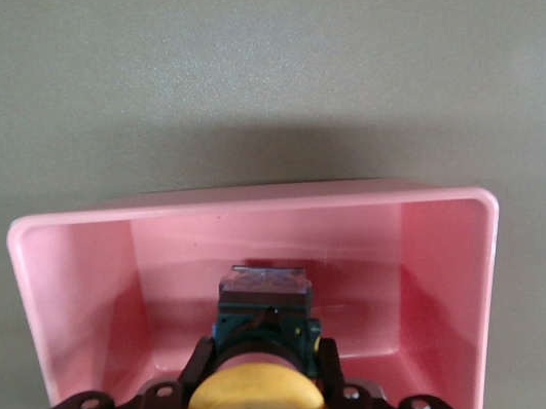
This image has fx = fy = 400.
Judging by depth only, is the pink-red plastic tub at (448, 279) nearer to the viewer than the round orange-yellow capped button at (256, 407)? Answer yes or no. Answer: no
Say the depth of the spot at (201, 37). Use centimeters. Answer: ~17.5 cm
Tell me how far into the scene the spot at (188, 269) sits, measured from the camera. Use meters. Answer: ~0.195 m
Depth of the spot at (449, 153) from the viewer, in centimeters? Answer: ~18.4 cm
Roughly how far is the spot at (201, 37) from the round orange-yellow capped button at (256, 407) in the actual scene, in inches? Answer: ~5.8 in
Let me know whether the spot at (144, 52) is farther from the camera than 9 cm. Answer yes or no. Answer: yes
